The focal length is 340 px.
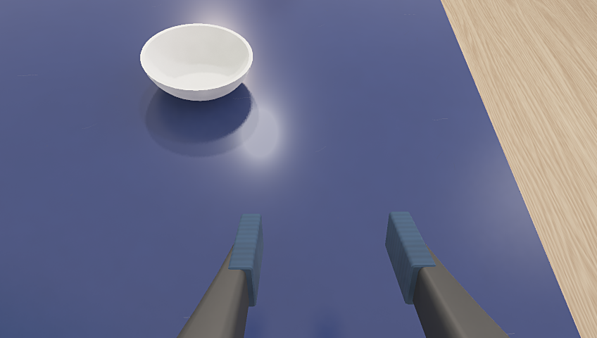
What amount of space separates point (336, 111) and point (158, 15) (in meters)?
0.215

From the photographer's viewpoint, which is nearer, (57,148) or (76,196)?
(76,196)

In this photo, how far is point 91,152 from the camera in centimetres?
24.1

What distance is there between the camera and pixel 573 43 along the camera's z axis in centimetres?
183.7

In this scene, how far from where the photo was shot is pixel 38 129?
0.248 metres

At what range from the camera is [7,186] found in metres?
0.219

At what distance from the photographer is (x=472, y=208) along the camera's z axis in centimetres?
24.7

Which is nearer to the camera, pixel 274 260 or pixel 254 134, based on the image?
pixel 274 260

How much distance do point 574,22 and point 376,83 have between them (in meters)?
2.382

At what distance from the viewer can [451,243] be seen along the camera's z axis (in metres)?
0.229

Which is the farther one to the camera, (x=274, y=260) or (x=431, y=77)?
(x=431, y=77)

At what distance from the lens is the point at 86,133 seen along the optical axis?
251mm

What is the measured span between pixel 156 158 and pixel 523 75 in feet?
6.043

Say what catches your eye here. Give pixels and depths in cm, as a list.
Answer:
- bowl [197,60]: 30.5 cm

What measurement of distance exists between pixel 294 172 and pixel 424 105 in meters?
0.145

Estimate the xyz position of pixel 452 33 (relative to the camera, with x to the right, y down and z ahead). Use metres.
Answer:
(0.176, -0.155, 0.390)

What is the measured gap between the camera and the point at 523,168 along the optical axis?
4.104 ft

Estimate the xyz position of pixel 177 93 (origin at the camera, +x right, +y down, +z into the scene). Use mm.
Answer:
(-90, -56, 253)
